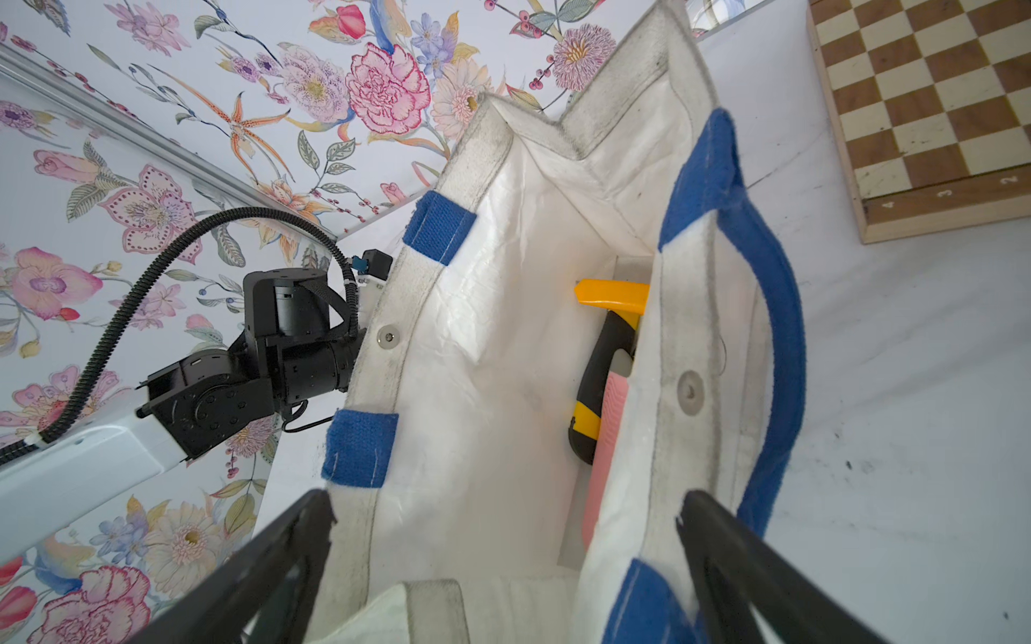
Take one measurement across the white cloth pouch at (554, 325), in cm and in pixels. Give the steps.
Real size ≈ 26.5 cm
Edges: (375, 308), (804, 350)
Size in pixels = √((804 - 375)² + (350 - 308)²) = 431 px
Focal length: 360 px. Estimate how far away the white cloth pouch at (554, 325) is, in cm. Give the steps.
Depth = focal length × real size / size in pixels = 360 × 26.5 / 431 = 22.1 cm
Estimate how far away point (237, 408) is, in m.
0.322
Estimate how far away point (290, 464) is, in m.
0.662
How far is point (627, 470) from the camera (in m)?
0.147
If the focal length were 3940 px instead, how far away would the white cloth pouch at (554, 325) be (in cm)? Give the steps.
Depth = focal length × real size / size in pixels = 3940 × 26.5 / 431 = 242.3 cm
